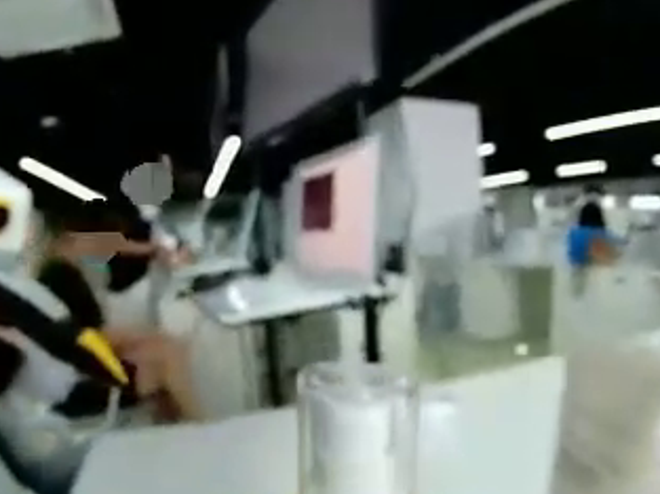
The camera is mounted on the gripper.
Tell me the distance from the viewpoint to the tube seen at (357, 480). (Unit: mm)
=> 85 millimeters
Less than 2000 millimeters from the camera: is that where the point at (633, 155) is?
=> no
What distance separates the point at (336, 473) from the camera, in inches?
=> 3.4 inches
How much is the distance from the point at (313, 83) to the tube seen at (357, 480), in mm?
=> 712 millimeters
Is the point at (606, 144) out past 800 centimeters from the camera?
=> no
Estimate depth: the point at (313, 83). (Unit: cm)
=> 71.7 centimeters
